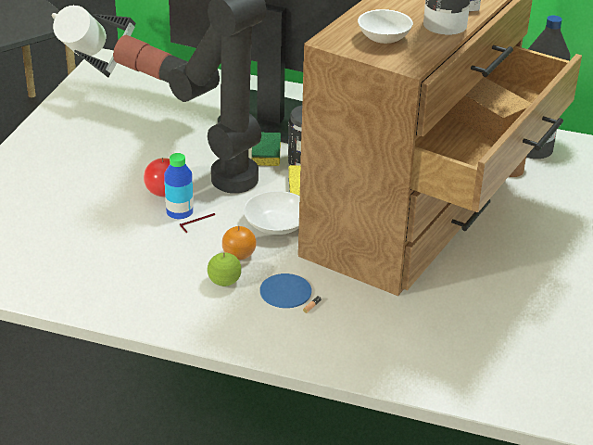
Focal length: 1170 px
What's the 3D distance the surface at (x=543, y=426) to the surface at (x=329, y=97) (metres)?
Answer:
0.65 m or so.
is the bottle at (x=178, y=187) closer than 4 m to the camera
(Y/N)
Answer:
Y
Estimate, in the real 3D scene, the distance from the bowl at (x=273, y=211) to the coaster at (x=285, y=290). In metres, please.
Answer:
About 0.25 m, straight-line.
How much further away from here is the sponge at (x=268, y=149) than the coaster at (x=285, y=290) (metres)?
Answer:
Just about 0.34 m.
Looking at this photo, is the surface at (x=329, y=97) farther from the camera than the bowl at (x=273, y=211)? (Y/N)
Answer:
N
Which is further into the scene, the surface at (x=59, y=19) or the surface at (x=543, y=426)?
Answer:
The surface at (x=59, y=19) is further.
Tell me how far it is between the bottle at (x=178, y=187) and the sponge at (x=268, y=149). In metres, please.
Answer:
Around 0.28 m.
